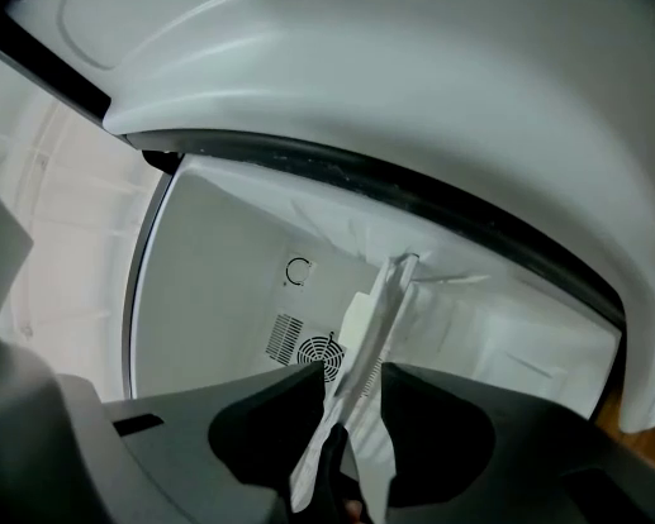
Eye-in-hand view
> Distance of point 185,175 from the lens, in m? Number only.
0.135
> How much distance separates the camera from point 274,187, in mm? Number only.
114
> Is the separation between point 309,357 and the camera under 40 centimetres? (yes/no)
Yes.
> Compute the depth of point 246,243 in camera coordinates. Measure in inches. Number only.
9.3
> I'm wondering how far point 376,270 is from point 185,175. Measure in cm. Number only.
26.2
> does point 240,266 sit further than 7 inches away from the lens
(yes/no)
Yes.
